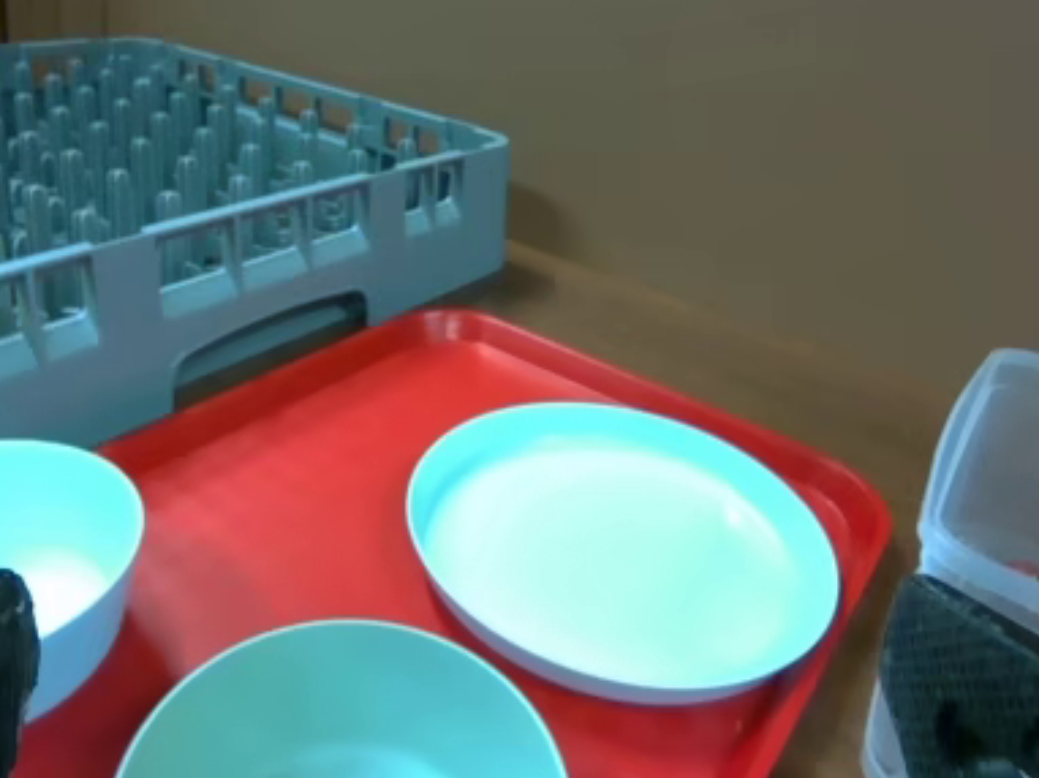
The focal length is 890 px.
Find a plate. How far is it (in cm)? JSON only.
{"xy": [626, 556], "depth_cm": 38.6}
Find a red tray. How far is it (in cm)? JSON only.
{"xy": [270, 471], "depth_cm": 42.2}
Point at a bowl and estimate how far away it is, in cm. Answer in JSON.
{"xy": [23, 507], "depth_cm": 34.5}
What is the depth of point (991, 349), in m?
0.552
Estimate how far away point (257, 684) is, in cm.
26.5
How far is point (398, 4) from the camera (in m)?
0.759
